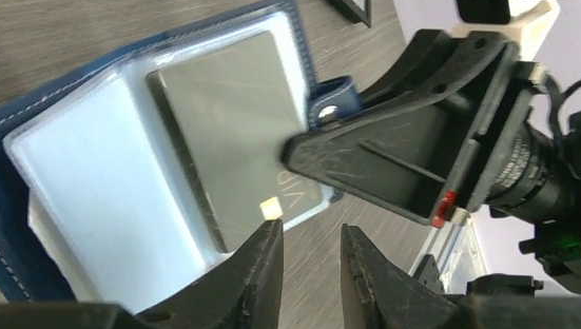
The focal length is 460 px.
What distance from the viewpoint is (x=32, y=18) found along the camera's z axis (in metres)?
0.254

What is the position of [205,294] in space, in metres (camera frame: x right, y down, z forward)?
(-0.016, 0.024, 0.085)

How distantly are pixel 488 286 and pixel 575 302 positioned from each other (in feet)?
1.653

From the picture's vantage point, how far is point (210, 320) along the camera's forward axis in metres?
0.071

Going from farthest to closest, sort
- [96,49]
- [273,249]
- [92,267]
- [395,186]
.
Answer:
1. [96,49]
2. [395,186]
3. [92,267]
4. [273,249]

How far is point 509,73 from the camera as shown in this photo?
8.51 inches

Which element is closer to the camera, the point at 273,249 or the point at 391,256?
the point at 273,249

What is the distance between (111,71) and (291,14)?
0.247 ft

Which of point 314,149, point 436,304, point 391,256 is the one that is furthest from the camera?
point 391,256

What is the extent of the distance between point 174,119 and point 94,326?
143mm

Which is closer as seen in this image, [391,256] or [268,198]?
[268,198]

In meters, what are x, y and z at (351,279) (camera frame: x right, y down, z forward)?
(0.013, 0.024, 0.094)

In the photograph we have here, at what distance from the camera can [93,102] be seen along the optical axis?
0.145 metres

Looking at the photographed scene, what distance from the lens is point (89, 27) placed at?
279 mm

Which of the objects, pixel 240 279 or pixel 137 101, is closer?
pixel 240 279

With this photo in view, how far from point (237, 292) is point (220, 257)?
11.5 cm

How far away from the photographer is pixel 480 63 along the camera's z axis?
0.209m

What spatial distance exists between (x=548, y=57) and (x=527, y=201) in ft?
1.454

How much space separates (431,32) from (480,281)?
34.2cm

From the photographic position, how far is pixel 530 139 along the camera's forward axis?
25.0cm

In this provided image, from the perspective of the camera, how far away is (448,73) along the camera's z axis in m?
0.217

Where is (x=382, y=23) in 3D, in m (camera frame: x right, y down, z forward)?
(0.128, -0.194, 0.624)

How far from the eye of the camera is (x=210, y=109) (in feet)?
0.582
